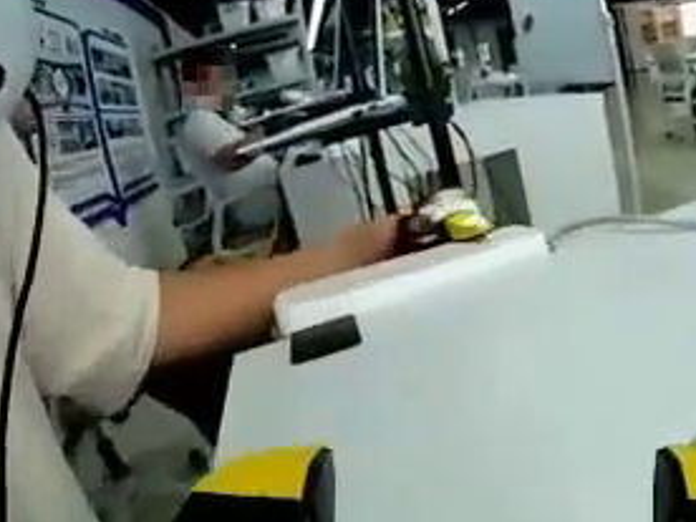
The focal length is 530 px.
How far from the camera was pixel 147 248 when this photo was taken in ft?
11.972

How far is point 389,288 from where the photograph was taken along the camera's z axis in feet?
1.334

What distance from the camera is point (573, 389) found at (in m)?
0.232

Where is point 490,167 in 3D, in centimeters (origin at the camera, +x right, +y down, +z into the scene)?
(49.5, -32.8, 179.7)

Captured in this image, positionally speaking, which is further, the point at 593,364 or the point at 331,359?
the point at 331,359

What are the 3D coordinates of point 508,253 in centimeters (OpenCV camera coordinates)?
(12.7, -0.5, 41.2)

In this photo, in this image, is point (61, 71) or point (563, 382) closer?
point (563, 382)

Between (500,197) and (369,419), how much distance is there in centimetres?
168.4

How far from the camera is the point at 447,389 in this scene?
26.9 cm

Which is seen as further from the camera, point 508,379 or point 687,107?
point 687,107

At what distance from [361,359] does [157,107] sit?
15.935ft

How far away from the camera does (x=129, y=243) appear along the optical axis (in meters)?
3.352

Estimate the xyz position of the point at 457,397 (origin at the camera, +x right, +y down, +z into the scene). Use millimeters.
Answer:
(53, 69, 259)

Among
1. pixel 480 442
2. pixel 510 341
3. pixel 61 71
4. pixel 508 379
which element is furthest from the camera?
pixel 61 71

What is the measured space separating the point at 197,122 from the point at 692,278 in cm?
219.0

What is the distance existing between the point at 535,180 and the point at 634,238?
5.067 ft

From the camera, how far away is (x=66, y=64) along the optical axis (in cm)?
280.0

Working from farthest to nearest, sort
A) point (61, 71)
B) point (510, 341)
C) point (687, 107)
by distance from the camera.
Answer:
point (687, 107), point (61, 71), point (510, 341)

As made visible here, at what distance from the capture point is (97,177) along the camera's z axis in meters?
3.039

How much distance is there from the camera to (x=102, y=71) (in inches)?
132.16

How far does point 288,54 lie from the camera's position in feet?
15.473

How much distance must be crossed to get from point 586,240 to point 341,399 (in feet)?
0.798

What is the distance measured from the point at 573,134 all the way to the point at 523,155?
0.222 metres
